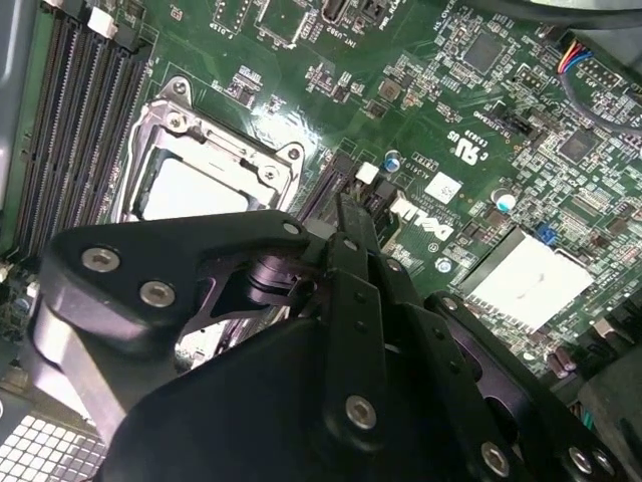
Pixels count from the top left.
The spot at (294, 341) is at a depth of 8.2cm.
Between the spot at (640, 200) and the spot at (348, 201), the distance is 13.4cm.
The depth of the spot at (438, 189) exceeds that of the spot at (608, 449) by 9.4cm.
